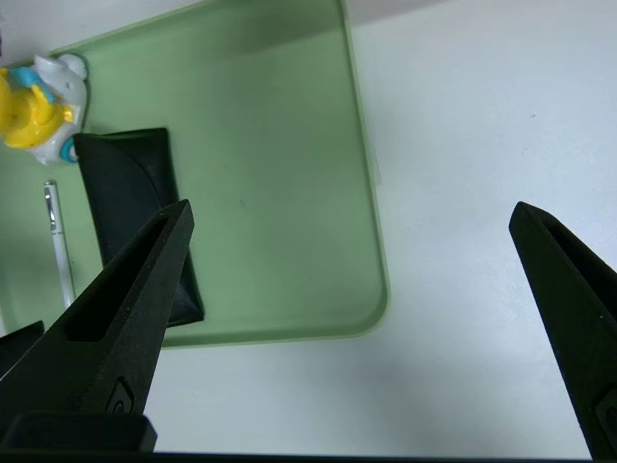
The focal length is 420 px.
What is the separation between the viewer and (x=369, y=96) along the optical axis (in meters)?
0.30

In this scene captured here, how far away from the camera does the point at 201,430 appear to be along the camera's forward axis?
38.1 cm

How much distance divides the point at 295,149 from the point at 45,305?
293 millimetres

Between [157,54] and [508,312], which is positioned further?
[157,54]

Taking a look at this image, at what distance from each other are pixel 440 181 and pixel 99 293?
25.7 cm

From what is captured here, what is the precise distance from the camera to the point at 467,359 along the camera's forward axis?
30.8 centimetres

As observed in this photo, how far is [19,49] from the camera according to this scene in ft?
1.23

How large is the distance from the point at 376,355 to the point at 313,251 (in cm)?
9.6

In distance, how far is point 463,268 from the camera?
0.985 ft

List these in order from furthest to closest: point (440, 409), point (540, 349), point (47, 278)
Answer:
point (47, 278)
point (440, 409)
point (540, 349)

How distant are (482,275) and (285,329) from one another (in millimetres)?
159

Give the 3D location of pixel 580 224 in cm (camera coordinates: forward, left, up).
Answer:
(27.6, -18.3, 0.5)

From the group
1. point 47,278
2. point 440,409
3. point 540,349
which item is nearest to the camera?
point 540,349

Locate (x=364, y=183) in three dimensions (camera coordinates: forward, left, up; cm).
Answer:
(31.0, -4.1, 3.5)

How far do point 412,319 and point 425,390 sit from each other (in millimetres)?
57

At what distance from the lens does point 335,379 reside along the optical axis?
0.34 m

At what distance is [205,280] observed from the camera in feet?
1.17

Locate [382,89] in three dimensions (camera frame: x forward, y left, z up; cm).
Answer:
(29.8, -5.3, 10.2)

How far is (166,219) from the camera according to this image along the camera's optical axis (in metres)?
0.11

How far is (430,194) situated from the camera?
29.9 centimetres

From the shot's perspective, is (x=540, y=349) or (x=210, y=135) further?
(x=210, y=135)

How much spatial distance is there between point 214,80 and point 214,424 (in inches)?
11.70

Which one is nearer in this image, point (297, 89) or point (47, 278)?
point (297, 89)
